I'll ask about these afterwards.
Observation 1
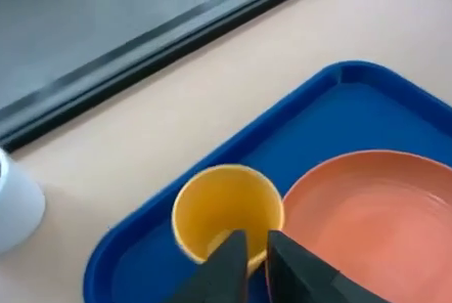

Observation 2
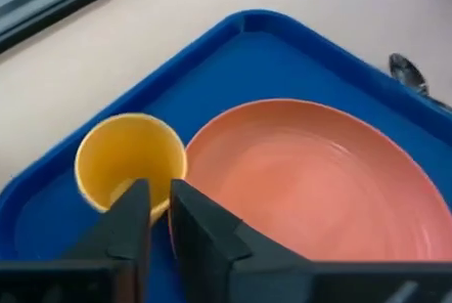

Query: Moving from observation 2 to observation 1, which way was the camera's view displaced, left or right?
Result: left
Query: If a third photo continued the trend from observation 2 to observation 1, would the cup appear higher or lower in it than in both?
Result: lower
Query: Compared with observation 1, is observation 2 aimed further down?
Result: yes
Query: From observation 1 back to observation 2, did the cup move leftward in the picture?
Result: yes
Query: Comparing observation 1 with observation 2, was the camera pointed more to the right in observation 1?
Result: no
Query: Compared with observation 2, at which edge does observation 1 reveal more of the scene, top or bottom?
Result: top
